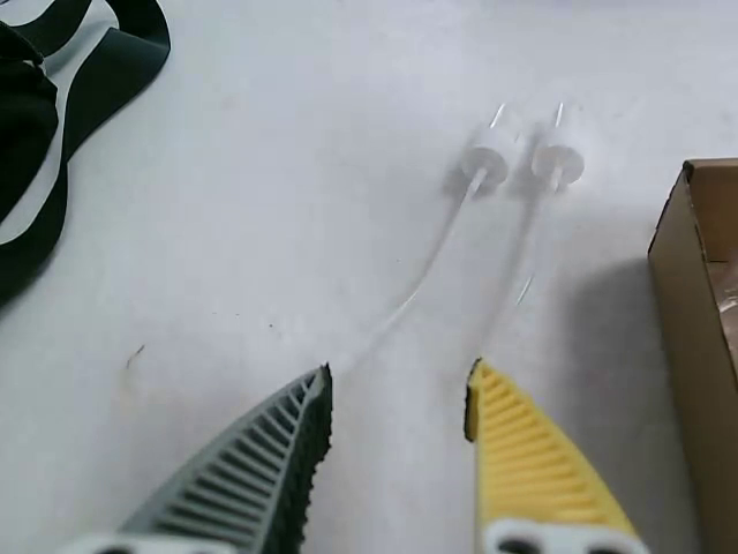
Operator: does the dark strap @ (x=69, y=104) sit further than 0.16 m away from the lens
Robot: yes
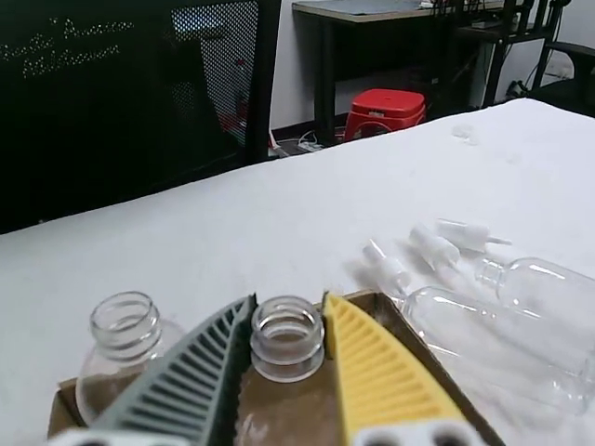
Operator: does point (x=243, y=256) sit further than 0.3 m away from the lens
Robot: yes
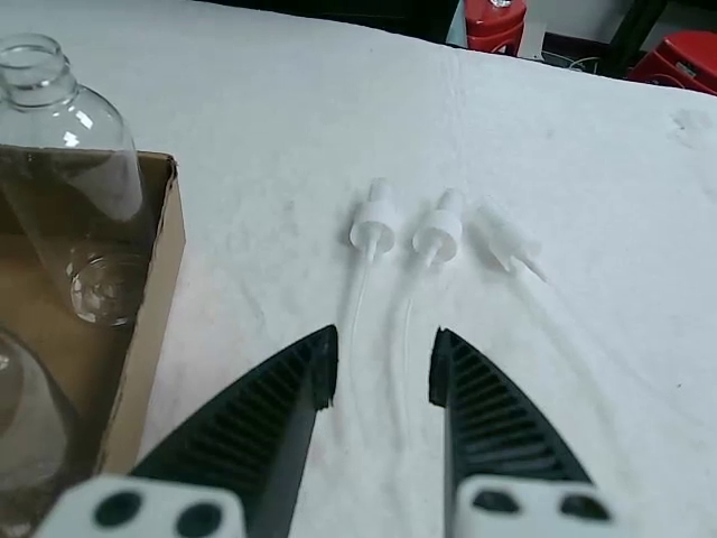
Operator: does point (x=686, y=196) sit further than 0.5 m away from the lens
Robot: no
